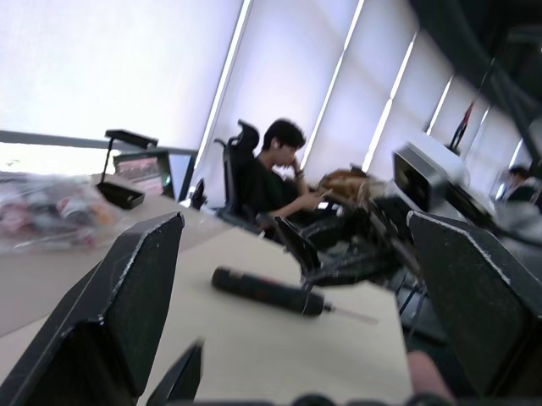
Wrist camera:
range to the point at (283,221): 29 cm
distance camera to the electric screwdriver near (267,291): 49 cm
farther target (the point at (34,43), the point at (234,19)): the point at (234,19)
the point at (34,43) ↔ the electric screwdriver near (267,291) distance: 83 cm
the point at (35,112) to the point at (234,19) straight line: 99 cm
